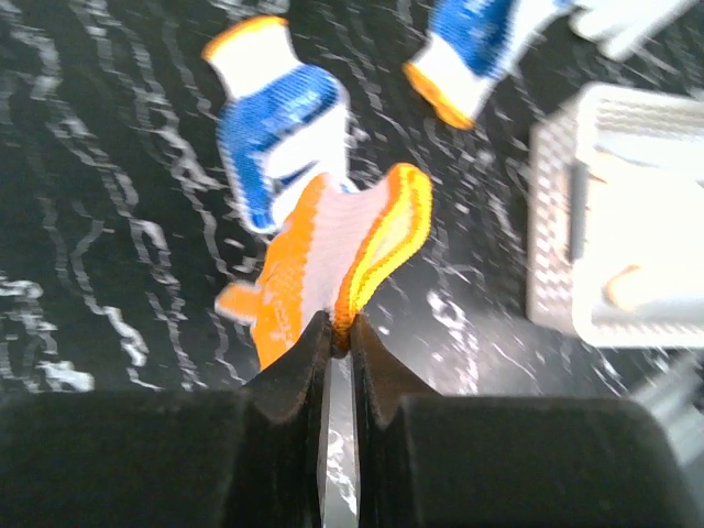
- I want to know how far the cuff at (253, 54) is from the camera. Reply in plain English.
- The estimated depth of the cuff at (253, 54) from the camera is 14.0 inches.
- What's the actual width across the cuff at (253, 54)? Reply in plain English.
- For the cuff at (253, 54), the width is 2.1 inches.
